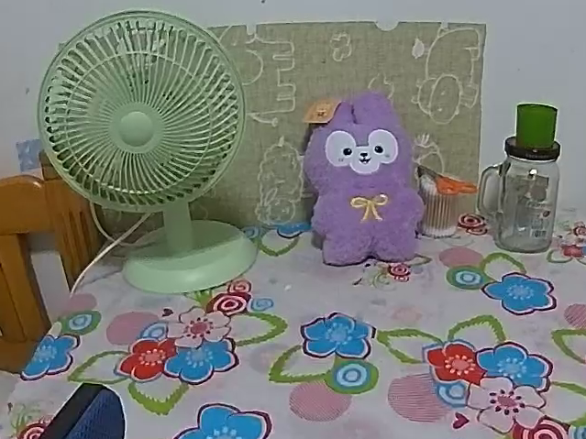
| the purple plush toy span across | 12.8 centimetres |
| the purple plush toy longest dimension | 21.5 centimetres |
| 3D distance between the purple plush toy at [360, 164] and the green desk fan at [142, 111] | 28.4 centimetres |
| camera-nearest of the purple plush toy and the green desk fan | the green desk fan |
